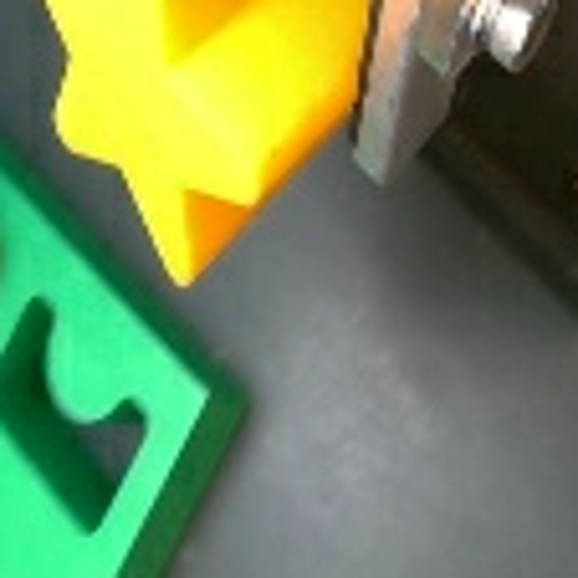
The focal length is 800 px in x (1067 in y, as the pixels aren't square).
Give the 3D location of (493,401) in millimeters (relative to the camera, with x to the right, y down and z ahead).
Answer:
(74, 30, 304)

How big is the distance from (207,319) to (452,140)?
122 mm

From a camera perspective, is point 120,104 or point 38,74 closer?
point 120,104

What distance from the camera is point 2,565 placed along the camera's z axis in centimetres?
29.2

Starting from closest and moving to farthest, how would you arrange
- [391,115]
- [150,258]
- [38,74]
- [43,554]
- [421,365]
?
[391,115] < [43,554] < [421,365] < [150,258] < [38,74]

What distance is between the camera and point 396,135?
0.419ft

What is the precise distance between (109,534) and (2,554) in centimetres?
4.4

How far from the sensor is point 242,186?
0.404 ft

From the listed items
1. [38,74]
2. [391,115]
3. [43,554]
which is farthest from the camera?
[38,74]

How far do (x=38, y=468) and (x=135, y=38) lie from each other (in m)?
0.20

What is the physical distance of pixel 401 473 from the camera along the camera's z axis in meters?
0.31

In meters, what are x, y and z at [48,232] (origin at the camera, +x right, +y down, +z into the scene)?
(-0.092, -0.016, 0.300)

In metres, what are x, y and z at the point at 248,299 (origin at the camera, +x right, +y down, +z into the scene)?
(-0.017, 0.003, 0.330)

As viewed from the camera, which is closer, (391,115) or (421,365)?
(391,115)

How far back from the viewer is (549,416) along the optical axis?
299 millimetres

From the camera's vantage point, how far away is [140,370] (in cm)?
28.5

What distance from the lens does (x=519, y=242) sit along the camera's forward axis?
0.28 meters

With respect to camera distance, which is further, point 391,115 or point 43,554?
point 43,554

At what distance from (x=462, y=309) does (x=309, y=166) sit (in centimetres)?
7.4

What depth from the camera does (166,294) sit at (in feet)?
1.11

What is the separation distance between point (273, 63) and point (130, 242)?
0.23 meters

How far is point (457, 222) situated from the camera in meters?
0.31

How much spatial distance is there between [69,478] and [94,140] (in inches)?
7.28
